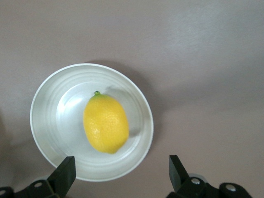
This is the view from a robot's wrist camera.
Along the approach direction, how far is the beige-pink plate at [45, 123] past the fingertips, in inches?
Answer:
4.4 inches
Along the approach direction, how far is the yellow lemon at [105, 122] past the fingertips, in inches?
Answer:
1.7 inches
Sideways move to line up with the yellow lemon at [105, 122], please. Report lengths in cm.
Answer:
2.4 centimetres to the left
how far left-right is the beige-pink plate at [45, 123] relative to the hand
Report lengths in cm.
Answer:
13.8 centimetres to the left
